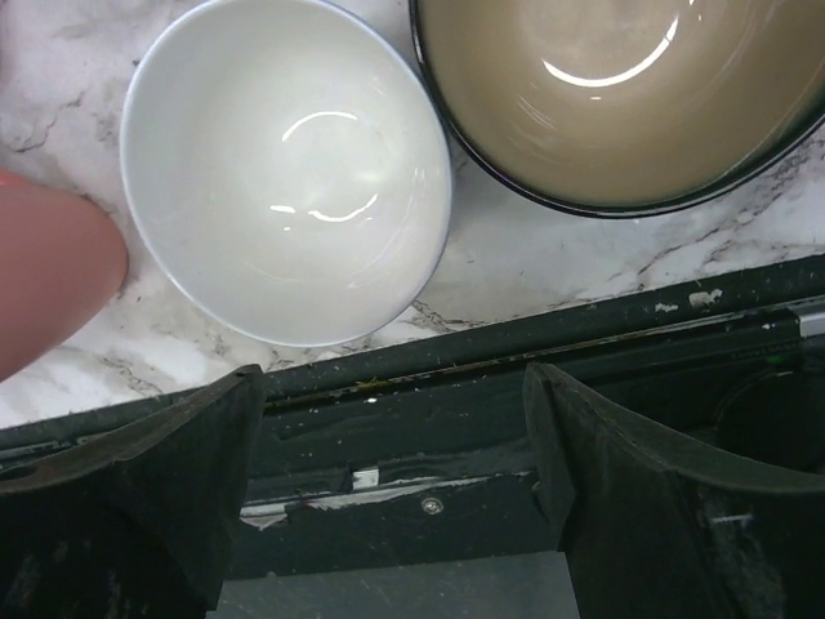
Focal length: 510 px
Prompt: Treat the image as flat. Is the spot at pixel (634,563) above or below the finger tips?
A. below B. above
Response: A

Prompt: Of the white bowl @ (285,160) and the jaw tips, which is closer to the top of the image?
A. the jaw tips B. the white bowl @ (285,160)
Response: B

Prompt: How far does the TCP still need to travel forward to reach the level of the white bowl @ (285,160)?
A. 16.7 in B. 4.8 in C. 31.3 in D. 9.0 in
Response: B

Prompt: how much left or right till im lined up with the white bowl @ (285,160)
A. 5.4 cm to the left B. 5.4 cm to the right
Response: A

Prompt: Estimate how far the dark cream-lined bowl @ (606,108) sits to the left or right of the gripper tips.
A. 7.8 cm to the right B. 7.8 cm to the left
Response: A

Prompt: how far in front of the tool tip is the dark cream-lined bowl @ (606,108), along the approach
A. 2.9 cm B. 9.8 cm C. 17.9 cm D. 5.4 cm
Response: B

